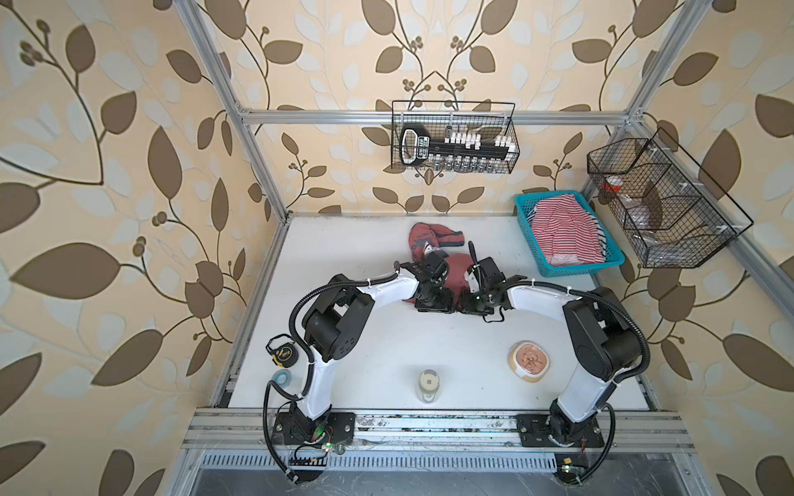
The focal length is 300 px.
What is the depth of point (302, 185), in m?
1.159
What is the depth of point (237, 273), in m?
0.964
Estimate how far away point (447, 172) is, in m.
1.135
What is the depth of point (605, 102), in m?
0.915
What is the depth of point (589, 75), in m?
0.853
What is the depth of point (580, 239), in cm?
106.2
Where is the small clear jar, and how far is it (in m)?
(428, 387), 0.725 m
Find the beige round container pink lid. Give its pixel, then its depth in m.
(529, 361), 0.840 m
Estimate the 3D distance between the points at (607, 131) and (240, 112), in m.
1.156
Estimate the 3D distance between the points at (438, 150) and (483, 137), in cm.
21.0
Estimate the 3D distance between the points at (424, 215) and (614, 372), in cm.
88.8
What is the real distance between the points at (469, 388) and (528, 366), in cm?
17.3
